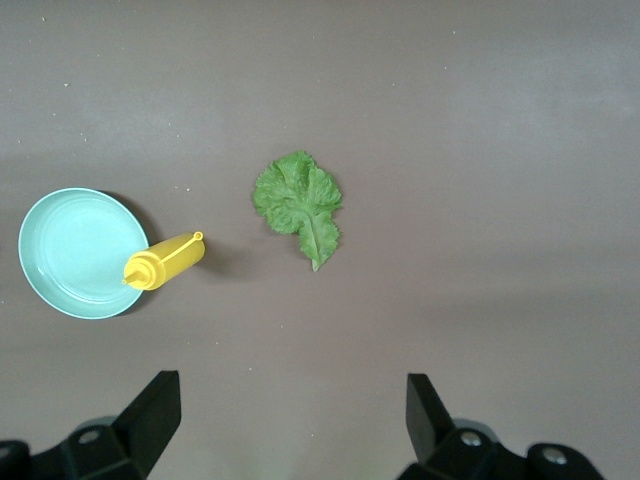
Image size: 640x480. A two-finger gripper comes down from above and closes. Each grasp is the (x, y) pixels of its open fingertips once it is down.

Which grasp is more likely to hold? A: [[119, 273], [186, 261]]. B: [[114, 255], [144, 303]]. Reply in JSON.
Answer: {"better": "A", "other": "slips"}

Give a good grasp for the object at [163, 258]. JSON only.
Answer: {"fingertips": [[138, 242], [167, 291]]}

